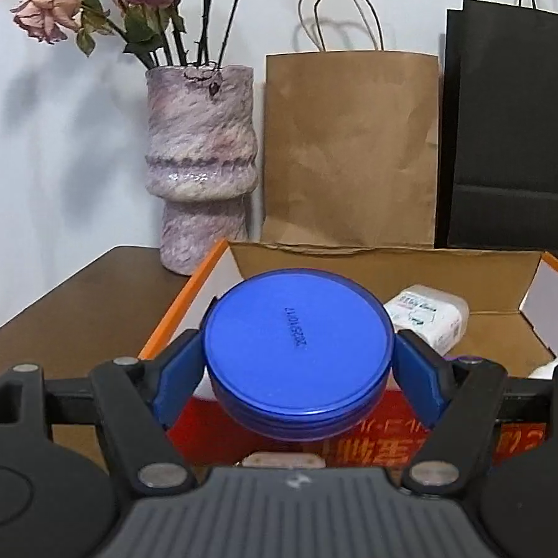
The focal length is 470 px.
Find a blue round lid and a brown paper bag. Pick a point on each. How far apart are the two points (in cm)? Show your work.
Blue round lid: pixel (297, 342), depth ≈ 14.5 cm
Brown paper bag: pixel (349, 120), depth ≈ 51.0 cm
Difference in the image plane ≈ 16.4 cm
Depth difference = 51.0 - 14.5 = 36.5 cm
Distance = sqrt(difference in the image plane^2 + depth difference^2) = sqrt(16.4^2 + 36.5^2) = 40.0 cm
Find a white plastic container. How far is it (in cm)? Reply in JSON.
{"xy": [435, 314], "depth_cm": 35.5}
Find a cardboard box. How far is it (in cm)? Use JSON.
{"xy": [522, 297], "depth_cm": 44.3}
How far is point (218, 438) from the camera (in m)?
0.235
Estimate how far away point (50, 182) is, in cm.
65.7
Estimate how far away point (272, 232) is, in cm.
55.9
